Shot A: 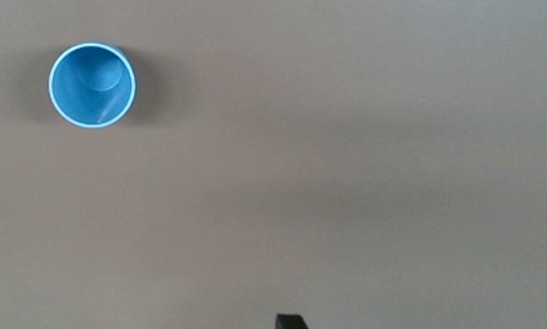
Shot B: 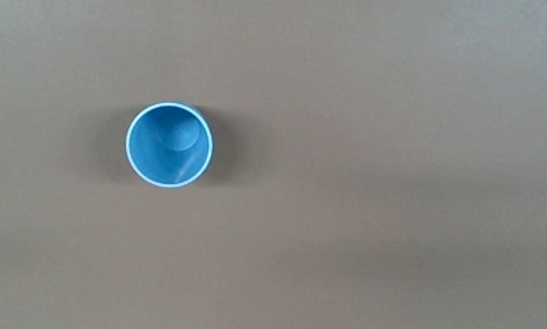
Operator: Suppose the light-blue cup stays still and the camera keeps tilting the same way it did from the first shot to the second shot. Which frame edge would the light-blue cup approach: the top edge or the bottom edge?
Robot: the bottom edge
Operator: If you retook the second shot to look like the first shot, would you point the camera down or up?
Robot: down
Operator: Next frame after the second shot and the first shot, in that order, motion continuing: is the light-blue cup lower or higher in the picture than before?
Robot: higher
